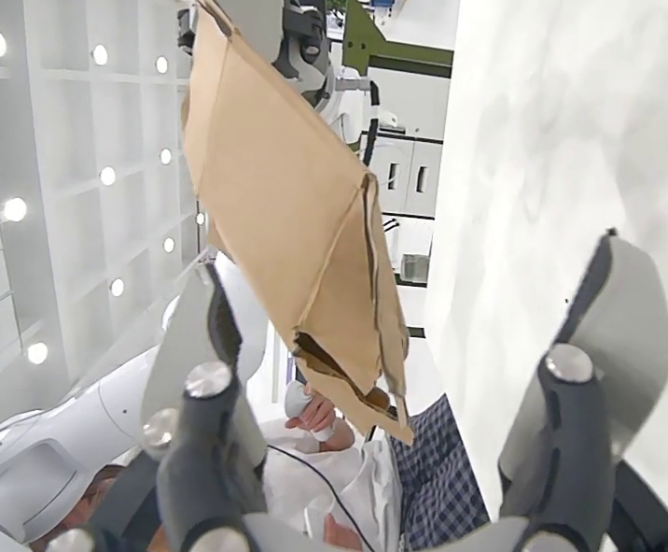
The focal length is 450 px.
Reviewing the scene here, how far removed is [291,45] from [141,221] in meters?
6.423

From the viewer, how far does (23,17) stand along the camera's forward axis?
4155mm

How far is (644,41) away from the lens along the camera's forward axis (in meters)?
0.191

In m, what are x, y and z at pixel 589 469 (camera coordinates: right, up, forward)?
(0.038, -0.029, 0.062)

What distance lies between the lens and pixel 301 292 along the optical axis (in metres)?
0.162

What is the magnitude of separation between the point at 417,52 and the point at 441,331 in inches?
22.37

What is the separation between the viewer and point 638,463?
19.5cm

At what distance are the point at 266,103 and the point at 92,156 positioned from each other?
5.885 metres

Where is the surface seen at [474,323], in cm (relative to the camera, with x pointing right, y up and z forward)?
(14.9, -4.9, 46.4)

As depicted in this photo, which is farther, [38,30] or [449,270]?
[38,30]

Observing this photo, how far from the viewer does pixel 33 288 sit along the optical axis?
15.907 feet

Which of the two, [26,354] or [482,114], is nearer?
[482,114]

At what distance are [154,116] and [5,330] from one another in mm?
3101

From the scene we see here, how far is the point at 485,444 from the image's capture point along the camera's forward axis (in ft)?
1.386

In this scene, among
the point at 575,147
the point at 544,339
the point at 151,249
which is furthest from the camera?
the point at 151,249

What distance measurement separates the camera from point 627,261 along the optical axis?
0.086 m

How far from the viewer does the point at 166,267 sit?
22.104ft

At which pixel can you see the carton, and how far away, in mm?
(276, 184), 158 mm
